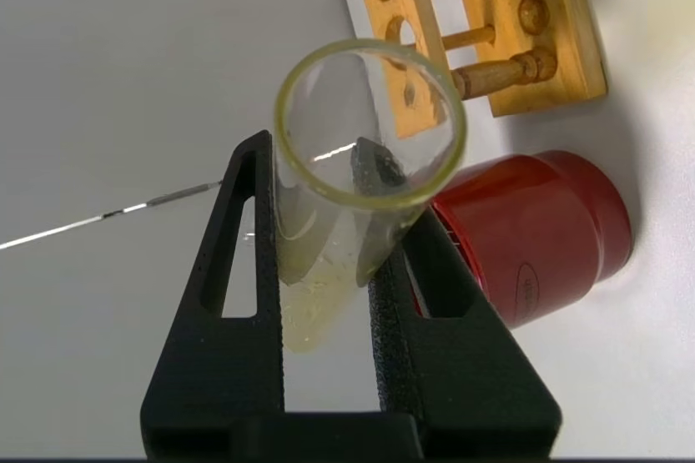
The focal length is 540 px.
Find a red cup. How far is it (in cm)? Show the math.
Position in the image: (531, 209)
Endpoints: (500, 159), (583, 296)
Span in pixels = √((583 - 500)² + (296 - 159)²) = 160 px
Actual span ≈ 7.2 cm
Distance from the camera = focal length × actual span / span in pixels = 540 × 7.2 / 160 = 24.3 cm
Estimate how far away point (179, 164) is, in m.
0.416
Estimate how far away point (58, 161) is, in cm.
39.6
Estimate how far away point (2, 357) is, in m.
0.386
